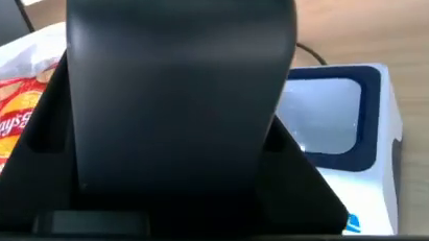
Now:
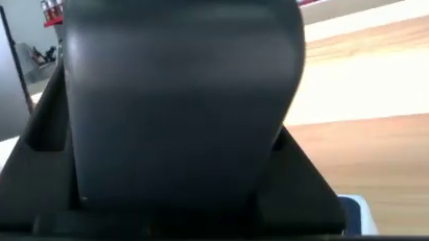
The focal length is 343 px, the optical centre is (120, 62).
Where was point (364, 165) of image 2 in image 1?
[377, 30]
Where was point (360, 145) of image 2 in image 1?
[373, 11]
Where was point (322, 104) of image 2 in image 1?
out of view
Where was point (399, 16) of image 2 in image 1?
out of view
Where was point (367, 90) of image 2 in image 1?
out of view
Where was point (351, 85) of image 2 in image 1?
out of view
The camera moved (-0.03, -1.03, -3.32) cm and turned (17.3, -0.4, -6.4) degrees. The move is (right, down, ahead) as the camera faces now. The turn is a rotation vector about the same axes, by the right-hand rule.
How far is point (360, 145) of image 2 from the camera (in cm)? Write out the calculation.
In image 1: (373, 11)
Lens distortion: small
Corrected for the turn = (373, 11) rotated by (-17.3, 0.4, 6.4) degrees = (378, 145)
Shift in x = 378 - 360 = 18 px
Pixels from centre = 378 - 120 = 258 px
Depth = (focal length · move right - pixels from centre · move ahead) / shift = (343 · (-0.03) - 258 · (-3.32)) / 18 = (-10.29 - (-856.56)) / 18 = 846.27 / 18 = 47.0 cm
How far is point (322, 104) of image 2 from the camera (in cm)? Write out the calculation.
In image 1: out of view, so can't triangulate
Estimated depth ≈ 52.5 cm
